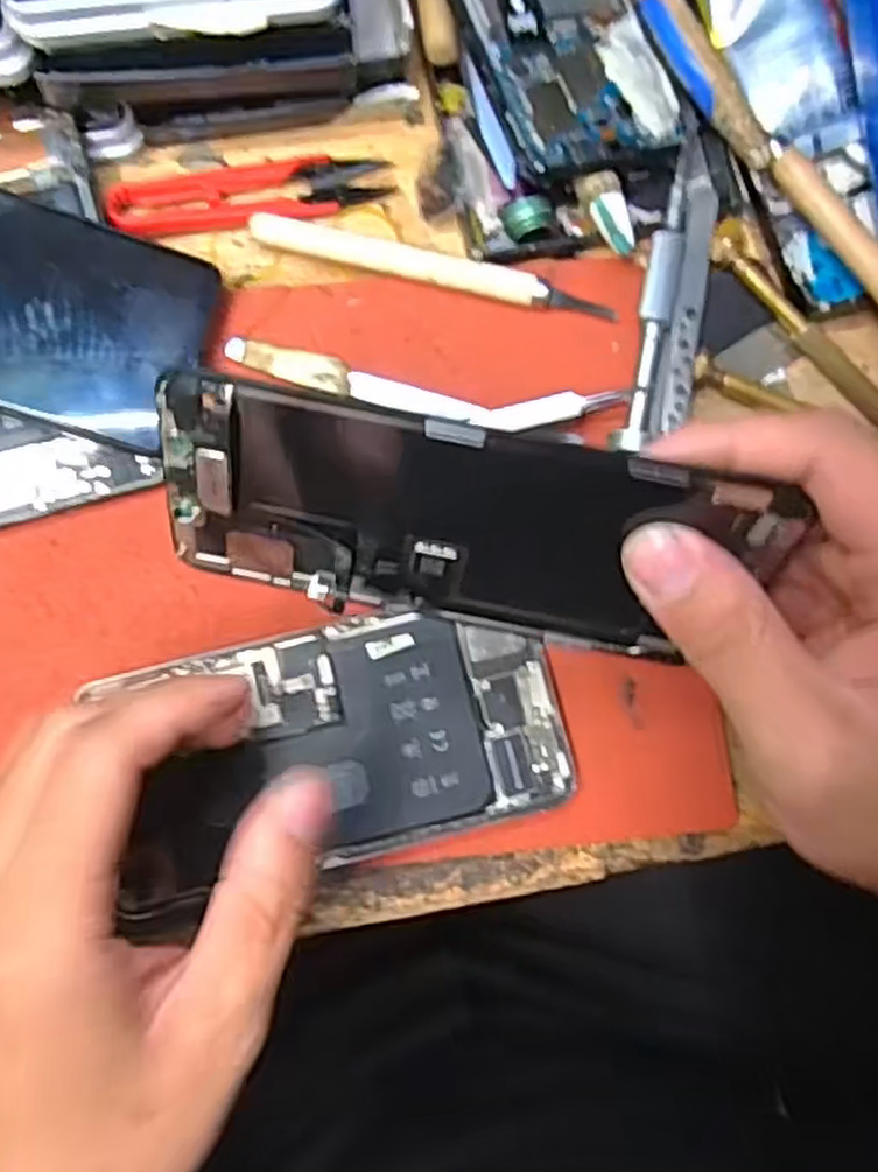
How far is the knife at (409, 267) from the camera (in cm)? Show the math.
Edge pixels: (248, 226), (610, 309)
Actual size across the line of sight ≈ 13.2 cm
Apparent size = √((610 − 248)² + (309 − 226)²) = 371 px
Focal length ≈ 880 px
Depth = focal length × actual size / apparent size = 880 × 13.2 / 371 = 31.3 cm
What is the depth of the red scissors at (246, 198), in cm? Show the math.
Edge pixels: (106, 215), (388, 177)
Actual size across the line of sight ≈ 10.4 cm
Apparent size = √((388 − 106)² + (215 − 177)²) = 285 px
Depth = focal length × actual size / apparent size = 880 × 10.4 / 285 = 32.1 cm
